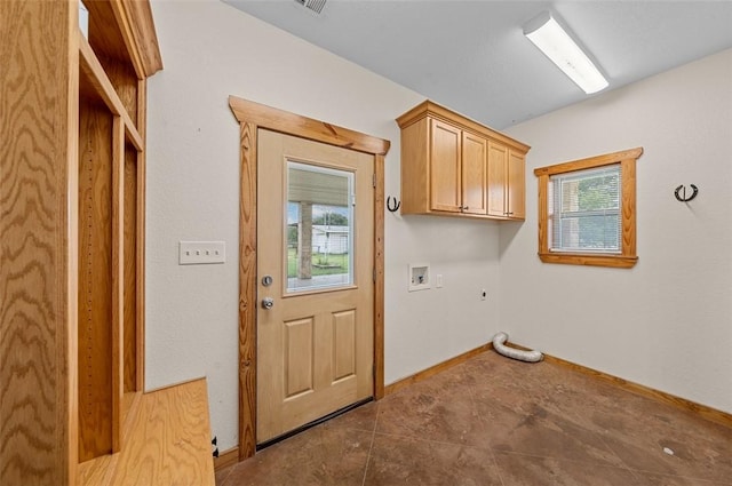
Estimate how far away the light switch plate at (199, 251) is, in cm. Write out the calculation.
Edge pixels: (178, 253), (225, 253)
Real span ≈ 26.4 cm
Span in the image = 225 - 178 = 47 px
Focal length ≈ 270 px
Distance = focal length × real span / span in the image = 270 × 26.4 / 47 = 151.7 cm
